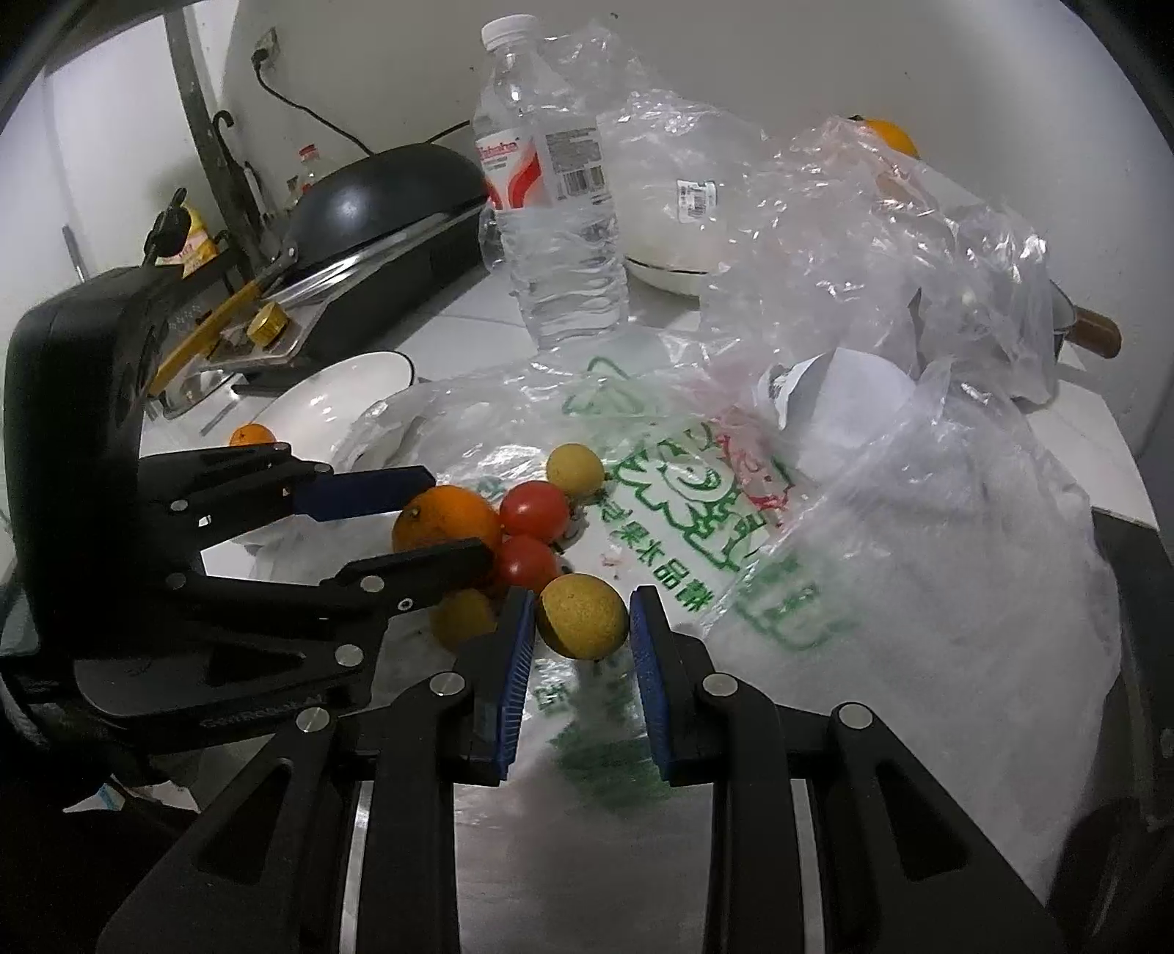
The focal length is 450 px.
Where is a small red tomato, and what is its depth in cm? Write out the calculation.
Position in the image: (536, 508)
Opposite edges: (501, 502), (569, 516)
Size in the image = sqrt((569 - 501)^2 + (516 - 502)^2) = 69 px
Actual size: about 2.8 cm
Depth = focal length * actual size / size in the image = 450 * 2.8 / 69 = 18.3 cm
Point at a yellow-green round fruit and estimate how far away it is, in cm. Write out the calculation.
Position in the image: (580, 610)
Opposite edges: (580, 659), (585, 575)
Size in the image = sqrt((585 - 580)^2 + (659 - 575)^2) = 84 px
Actual size: about 2.4 cm
Depth = focal length * actual size / size in the image = 450 * 2.4 / 84 = 12.9 cm
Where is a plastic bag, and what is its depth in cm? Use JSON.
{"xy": [943, 588], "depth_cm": 11.7}
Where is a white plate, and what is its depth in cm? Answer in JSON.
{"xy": [320, 409], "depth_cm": 31.5}
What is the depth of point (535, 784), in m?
0.12
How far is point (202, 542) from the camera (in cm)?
11.9
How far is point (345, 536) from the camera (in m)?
0.21
